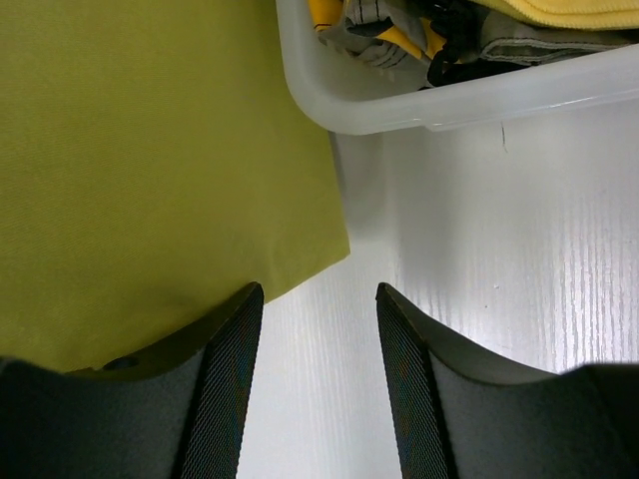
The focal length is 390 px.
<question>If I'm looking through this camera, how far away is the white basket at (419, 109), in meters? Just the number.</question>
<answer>0.152</answer>
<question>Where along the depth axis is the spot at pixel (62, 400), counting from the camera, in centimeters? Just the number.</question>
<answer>4.1</answer>
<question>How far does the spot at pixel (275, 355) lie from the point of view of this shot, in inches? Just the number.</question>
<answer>12.8</answer>
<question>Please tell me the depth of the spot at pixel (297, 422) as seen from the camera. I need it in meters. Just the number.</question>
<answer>0.318</answer>
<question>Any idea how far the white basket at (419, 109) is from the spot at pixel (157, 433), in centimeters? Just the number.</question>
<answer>13.9</answer>
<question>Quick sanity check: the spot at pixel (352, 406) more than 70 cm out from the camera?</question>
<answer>no</answer>
